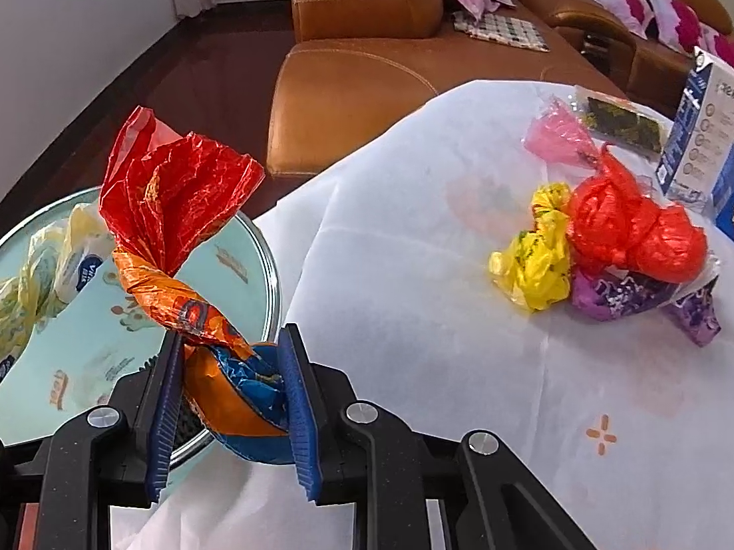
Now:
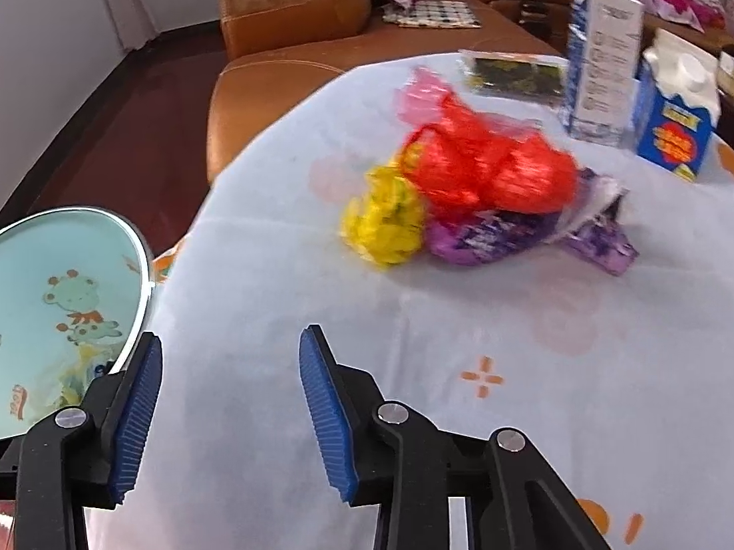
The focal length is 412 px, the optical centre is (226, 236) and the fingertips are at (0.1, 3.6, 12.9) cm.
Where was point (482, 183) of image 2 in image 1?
[632, 244]
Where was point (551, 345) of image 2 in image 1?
[649, 406]
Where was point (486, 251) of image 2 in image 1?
[618, 309]
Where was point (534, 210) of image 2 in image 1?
[667, 278]
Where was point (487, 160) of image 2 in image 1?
[639, 222]
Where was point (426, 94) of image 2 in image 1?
[564, 131]
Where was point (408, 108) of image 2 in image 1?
[539, 139]
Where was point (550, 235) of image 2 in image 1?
[664, 301]
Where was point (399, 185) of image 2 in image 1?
[563, 232]
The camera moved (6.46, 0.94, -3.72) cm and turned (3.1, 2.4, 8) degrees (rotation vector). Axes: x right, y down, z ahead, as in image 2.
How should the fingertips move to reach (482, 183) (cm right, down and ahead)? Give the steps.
Match in image 1: (632, 244)
Lens distortion: too large to triangulate
Estimated depth: about 17.0 cm
Right of the camera: about 12.4 cm
Down from the camera: about -2.6 cm
From the fingertips = (right, down, depth) - fingertips = (12.4, -2.6, 17.0) - (0.1, 3.6, 12.9) = (12.3, -6.2, 4.1) cm
Between the fingers? no
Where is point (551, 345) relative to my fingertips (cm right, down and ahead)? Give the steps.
Match in image 1: (649, 406)
Lens distortion: too large to triangulate
Estimated depth: about 14.8 cm
Right of the camera: about 15.8 cm
Down from the camera: about 5.3 cm
From the fingertips = (right, down, depth) - fingertips = (15.8, 5.3, 14.8) - (0.1, 3.6, 12.9) = (15.7, 1.7, 1.9) cm
Between the fingers? no
